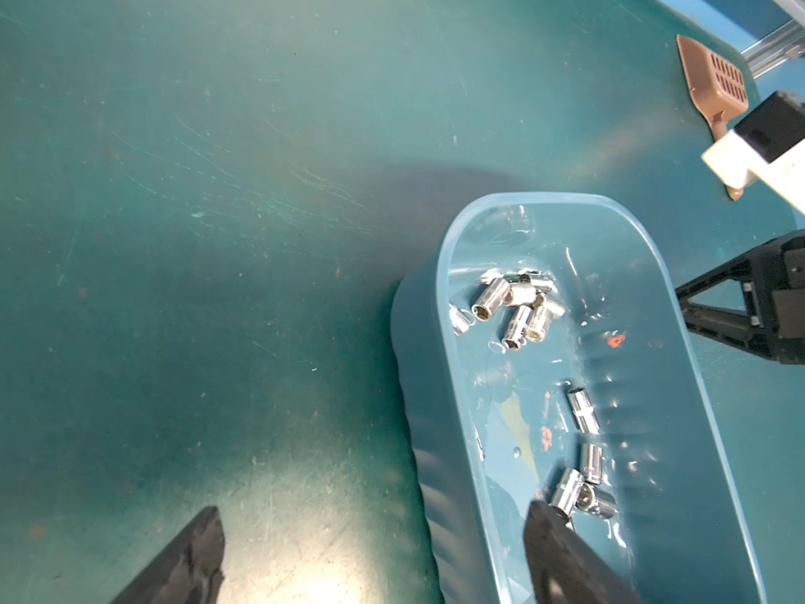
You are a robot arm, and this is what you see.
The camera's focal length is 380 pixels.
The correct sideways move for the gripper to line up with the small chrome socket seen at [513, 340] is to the right.
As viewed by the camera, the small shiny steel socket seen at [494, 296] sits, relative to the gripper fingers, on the right.
